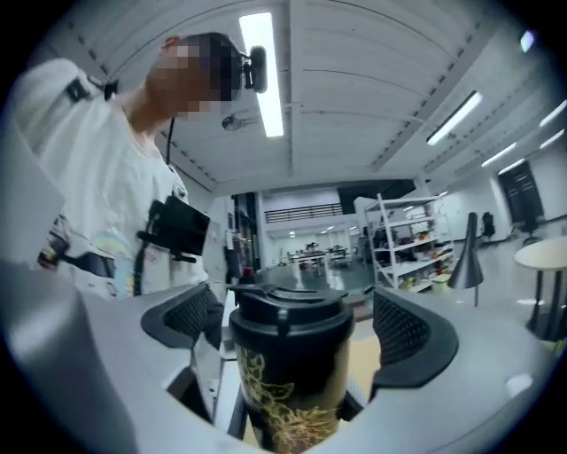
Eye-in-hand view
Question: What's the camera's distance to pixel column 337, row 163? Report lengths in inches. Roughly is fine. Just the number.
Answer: 97

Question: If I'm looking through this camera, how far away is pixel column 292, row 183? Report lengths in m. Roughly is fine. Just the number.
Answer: 2.64

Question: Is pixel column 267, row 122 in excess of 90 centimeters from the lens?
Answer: yes

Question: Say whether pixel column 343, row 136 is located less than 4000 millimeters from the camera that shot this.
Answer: yes

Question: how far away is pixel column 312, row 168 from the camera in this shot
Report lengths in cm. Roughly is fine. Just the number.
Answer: 261

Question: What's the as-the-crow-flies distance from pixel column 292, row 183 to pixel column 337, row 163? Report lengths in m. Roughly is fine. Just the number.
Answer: 1.00

